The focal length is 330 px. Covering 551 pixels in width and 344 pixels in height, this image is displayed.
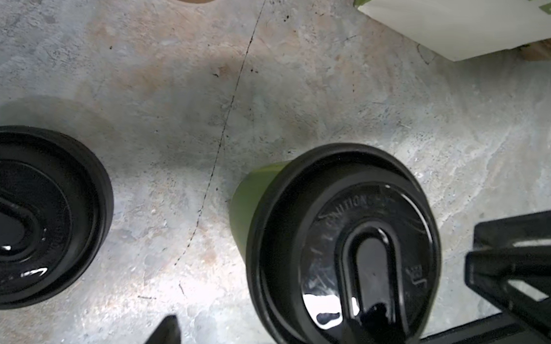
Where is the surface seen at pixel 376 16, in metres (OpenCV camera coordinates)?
(0.081, -0.118, 0.260)

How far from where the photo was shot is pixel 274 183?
0.438 feet

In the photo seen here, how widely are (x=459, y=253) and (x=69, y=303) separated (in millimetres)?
313

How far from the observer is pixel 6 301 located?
15.8cm

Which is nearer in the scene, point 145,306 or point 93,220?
point 93,220

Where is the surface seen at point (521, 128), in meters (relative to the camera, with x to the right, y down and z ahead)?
(0.239, -0.042, 0.330)

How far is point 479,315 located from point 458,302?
0.029 meters

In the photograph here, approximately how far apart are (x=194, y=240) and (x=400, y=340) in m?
0.142

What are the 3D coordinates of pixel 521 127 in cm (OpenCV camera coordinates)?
(24.0, -4.2, 33.0)

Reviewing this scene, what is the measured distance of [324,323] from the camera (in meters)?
0.127

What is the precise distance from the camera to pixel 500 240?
0.519 feet

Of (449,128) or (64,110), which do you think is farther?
(449,128)

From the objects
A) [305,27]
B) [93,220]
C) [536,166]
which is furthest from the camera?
[536,166]

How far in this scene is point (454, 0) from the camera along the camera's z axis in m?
0.213

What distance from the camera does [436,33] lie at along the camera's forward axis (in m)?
0.257

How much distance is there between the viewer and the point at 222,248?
23.5 cm

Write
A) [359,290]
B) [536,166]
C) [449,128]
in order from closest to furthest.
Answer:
[359,290] → [449,128] → [536,166]

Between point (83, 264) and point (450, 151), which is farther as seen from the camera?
point (450, 151)

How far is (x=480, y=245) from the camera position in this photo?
0.168 metres

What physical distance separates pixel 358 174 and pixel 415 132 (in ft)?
0.608

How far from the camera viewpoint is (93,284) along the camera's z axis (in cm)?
20.8

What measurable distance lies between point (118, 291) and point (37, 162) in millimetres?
97

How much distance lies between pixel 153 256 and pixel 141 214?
27 mm
